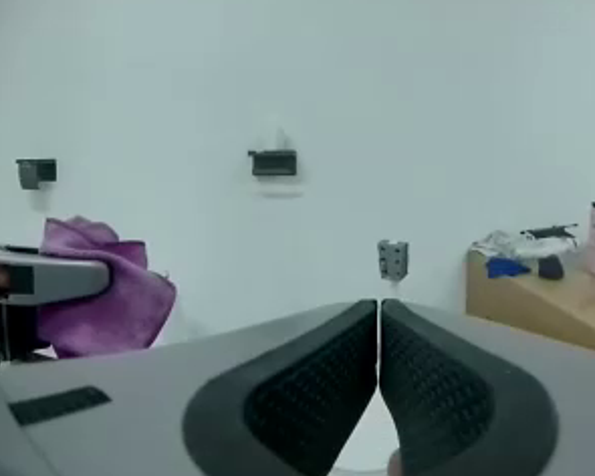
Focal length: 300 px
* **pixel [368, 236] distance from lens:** 1.18 meters.
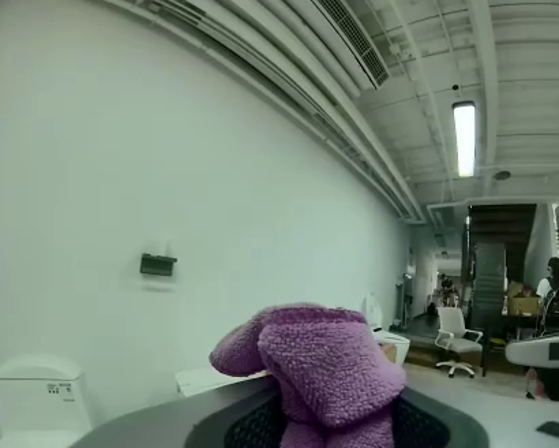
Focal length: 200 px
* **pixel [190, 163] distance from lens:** 1.24 meters.
